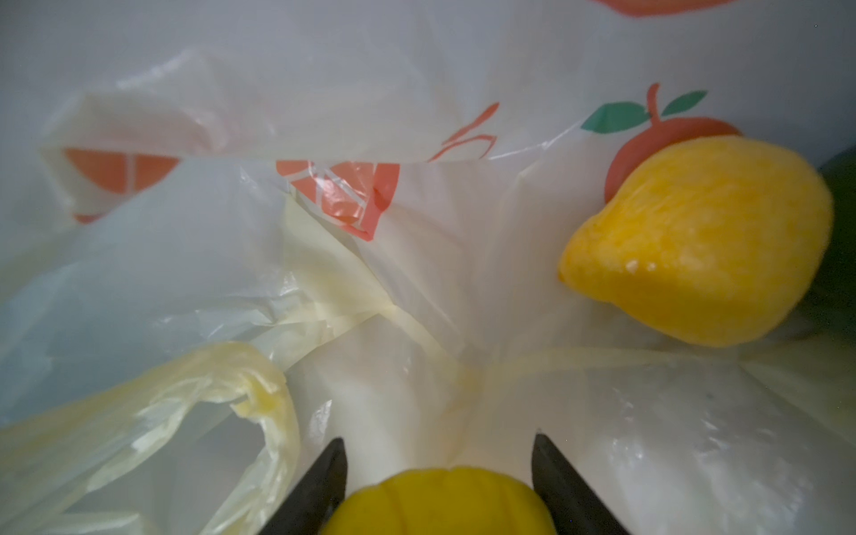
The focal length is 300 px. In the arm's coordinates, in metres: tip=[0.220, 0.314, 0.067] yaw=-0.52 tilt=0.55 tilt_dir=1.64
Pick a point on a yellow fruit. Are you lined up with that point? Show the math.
Yellow fruit: pixel (440, 503)
Going straight down, the gripper lands at: (431, 450)
Offset right in the picture ≈ 0.009 m
Offset up in the picture ≈ 0.001 m
Picture right, in the arm's axes = (cos(yaw), sin(yaw)) = (cos(-0.52), sin(-0.52)) = (0.868, -0.497)
Picture up, in the arm's axes = (-sin(yaw), cos(yaw)) = (0.497, 0.868)
Move = offset right * picture right + offset up * picture up = 0.009 * (0.868, -0.497) + 0.001 * (0.497, 0.868) = (0.008, -0.004) m
New position = tip + move = (0.220, 0.314) + (0.008, -0.004) = (0.228, 0.310) m
Length of the move = sqrt(0.008^2 + (-0.004)^2) = 0.009 m
Lined up (within 0.02 m)? 0.009 < 0.02, so yes
